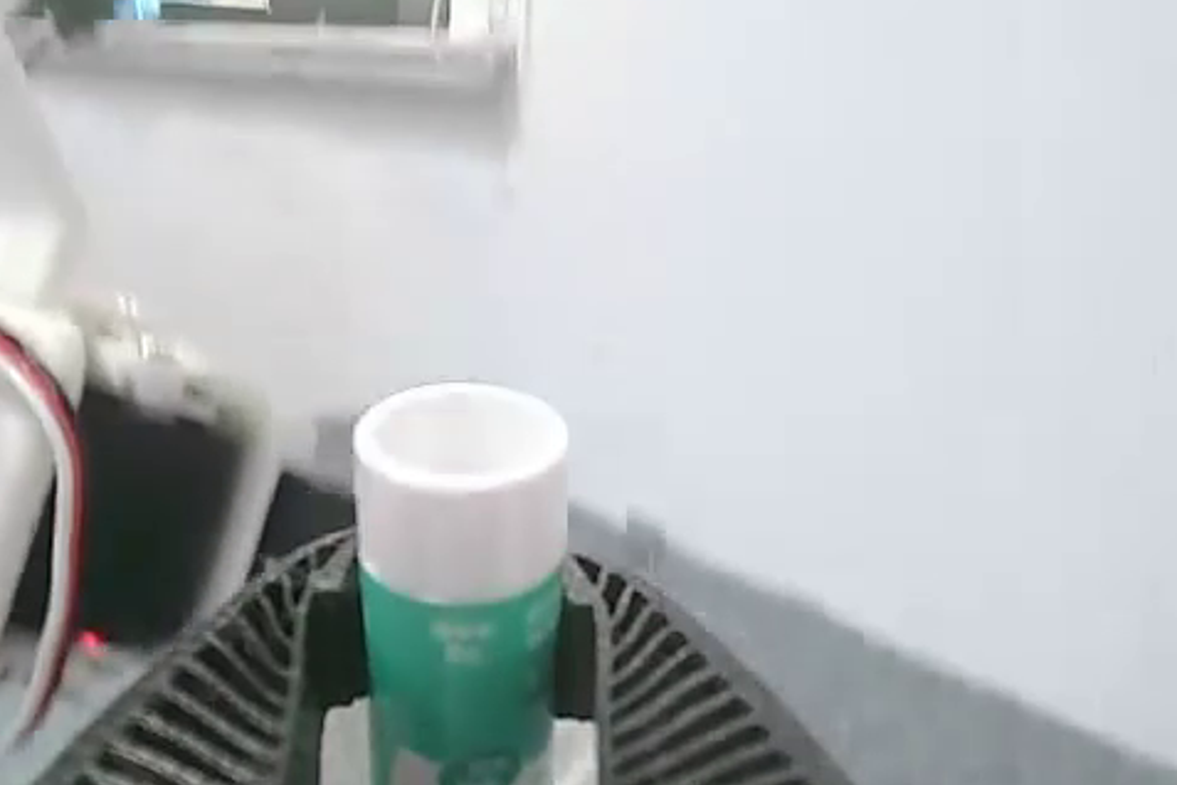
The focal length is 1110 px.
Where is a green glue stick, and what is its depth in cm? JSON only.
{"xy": [457, 606], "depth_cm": 10.8}
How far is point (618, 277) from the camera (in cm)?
64.1
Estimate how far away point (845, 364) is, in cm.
52.3
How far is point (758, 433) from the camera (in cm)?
54.2
